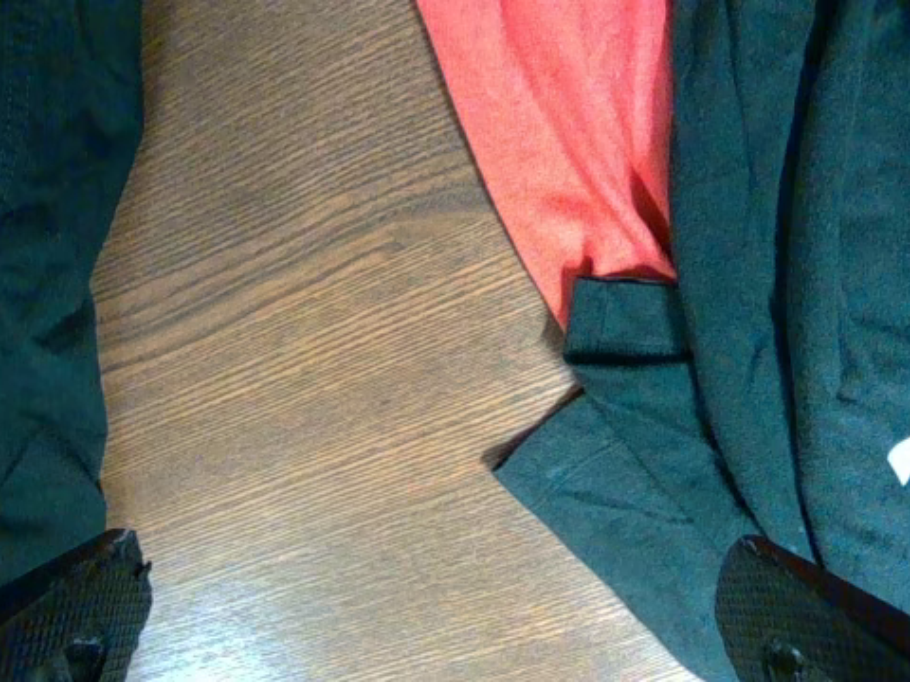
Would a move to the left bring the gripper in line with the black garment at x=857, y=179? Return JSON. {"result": false}
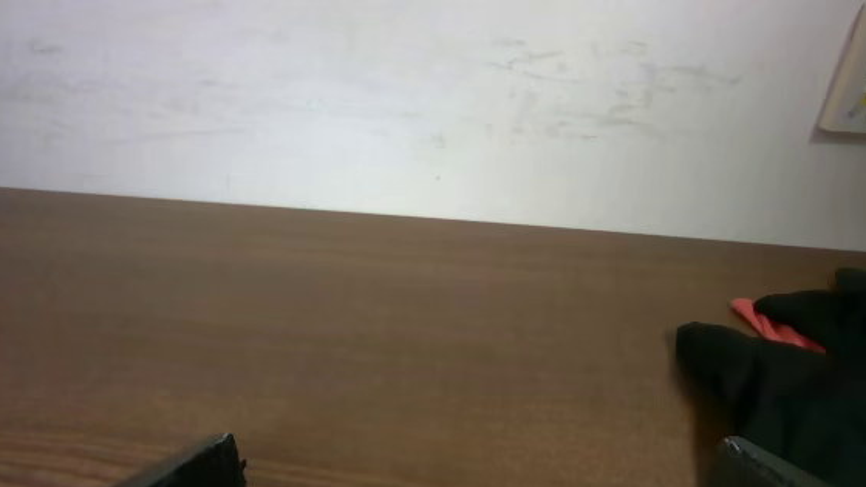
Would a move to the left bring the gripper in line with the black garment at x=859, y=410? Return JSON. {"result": false}
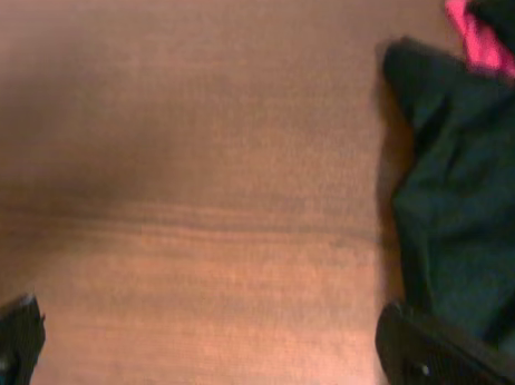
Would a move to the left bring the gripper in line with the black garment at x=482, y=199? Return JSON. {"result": false}
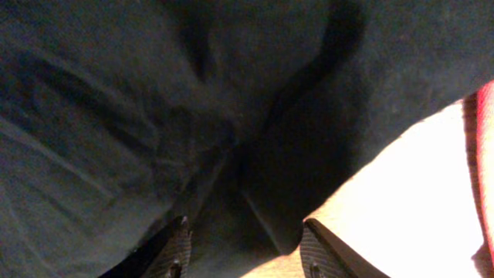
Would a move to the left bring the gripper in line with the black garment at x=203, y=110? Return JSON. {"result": true}
